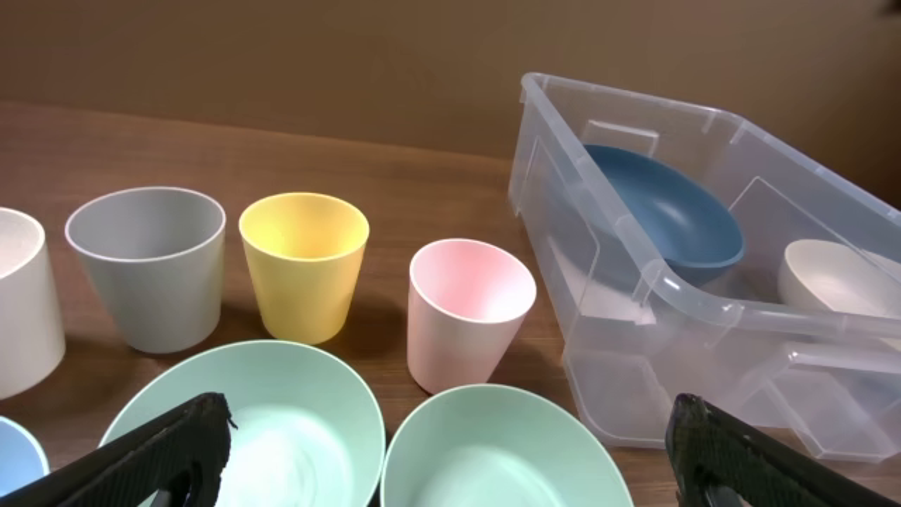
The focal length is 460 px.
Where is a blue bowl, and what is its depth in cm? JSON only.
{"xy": [690, 224], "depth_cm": 46.6}
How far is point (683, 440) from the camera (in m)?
0.090
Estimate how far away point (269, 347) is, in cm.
24.5
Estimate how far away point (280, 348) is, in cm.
24.7
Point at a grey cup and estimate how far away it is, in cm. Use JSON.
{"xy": [145, 233], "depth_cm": 28.7}
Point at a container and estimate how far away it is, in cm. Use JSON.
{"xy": [793, 366], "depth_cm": 24.3}
